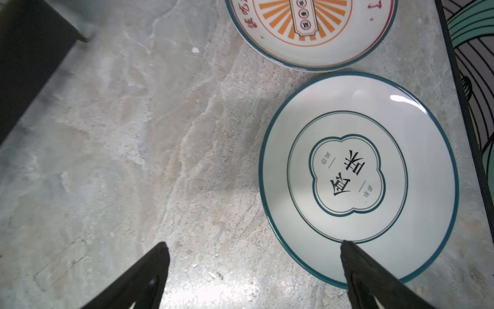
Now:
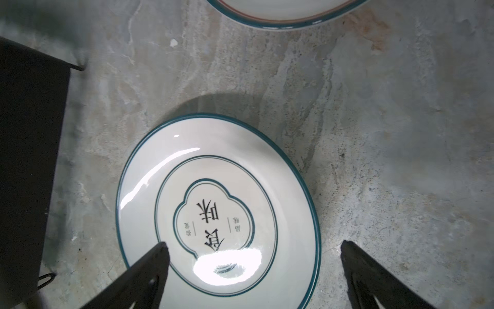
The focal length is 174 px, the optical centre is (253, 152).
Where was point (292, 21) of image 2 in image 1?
[297, 64]
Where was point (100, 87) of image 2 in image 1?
[102, 63]
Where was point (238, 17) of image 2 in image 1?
[261, 49]
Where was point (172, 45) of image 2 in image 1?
[193, 51]
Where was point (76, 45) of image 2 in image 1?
[84, 18]
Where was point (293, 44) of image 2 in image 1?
[291, 80]
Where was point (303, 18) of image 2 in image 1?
[304, 65]
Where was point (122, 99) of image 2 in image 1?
[126, 80]
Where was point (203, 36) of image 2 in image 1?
[223, 54]
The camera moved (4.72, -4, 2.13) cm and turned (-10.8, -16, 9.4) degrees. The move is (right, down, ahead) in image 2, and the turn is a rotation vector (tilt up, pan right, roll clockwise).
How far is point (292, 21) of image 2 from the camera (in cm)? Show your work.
Match in image 1: (297, 64)
Lens distortion: small, but non-square pixels can throw off triangulation
Estimated depth ≈ 12.5 cm
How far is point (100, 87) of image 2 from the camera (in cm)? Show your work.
Match in image 1: (102, 63)
Lens distortion: small, but non-square pixels can throw off triangulation
Estimated depth ≈ 20.2 cm
